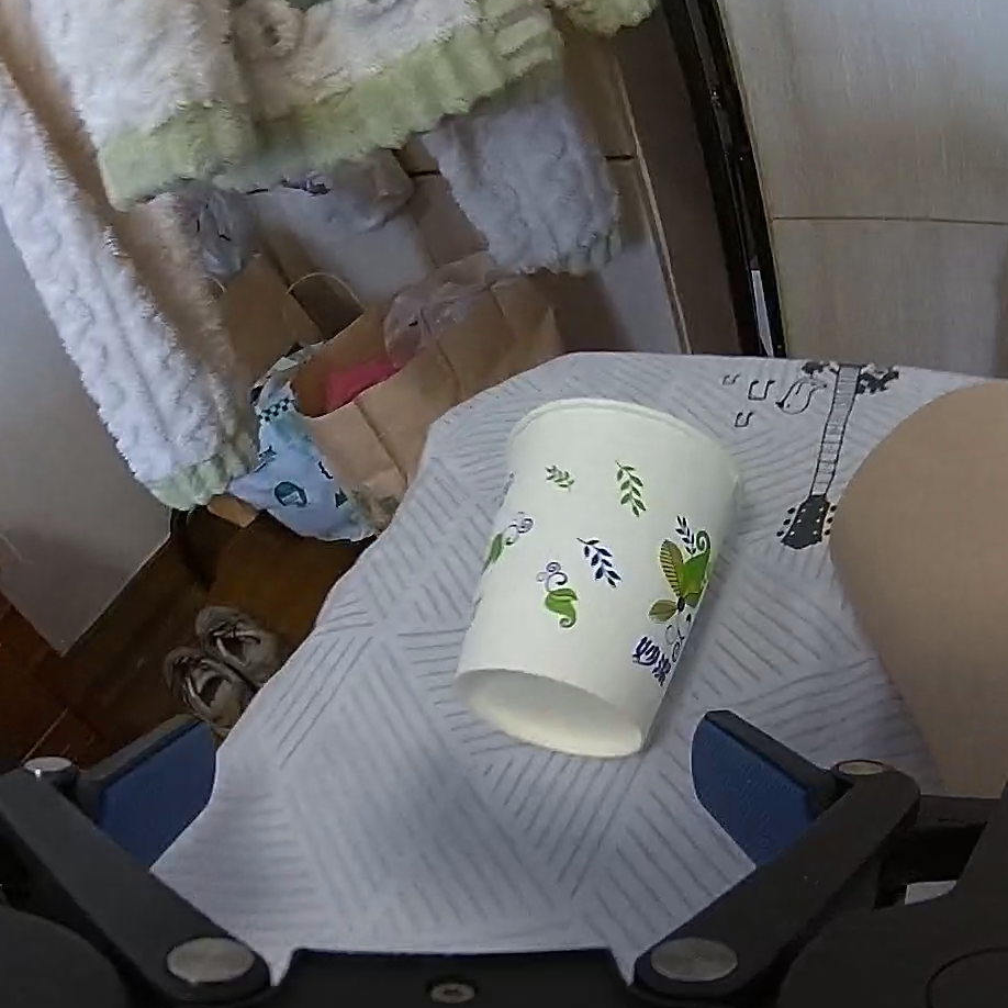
The grey patterned cloth @ (369,817), compared to the white paper cup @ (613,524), appears on the left side in the image.
Sliding the white paper cup over to the grey patterned cloth @ (369,817) would move it in the image in this vertical direction: down.
